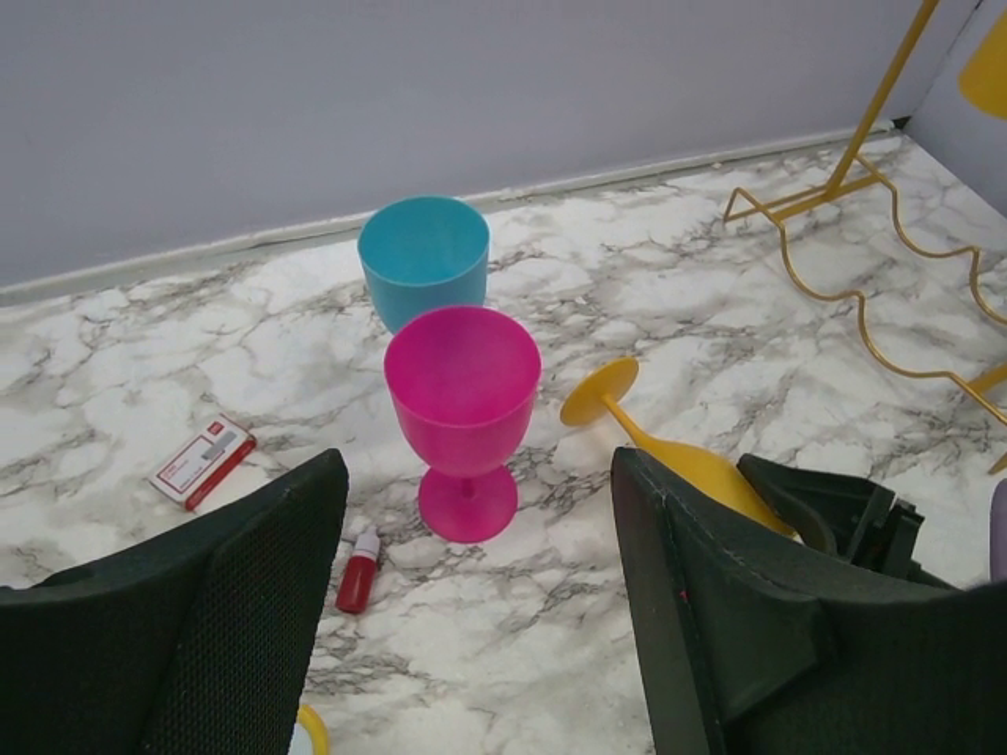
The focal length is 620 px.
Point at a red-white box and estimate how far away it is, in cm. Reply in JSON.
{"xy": [197, 467], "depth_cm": 45.3}
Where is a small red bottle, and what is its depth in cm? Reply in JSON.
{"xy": [357, 578], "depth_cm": 40.8}
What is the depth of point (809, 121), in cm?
75.6
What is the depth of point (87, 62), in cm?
46.1
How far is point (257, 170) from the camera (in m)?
0.576
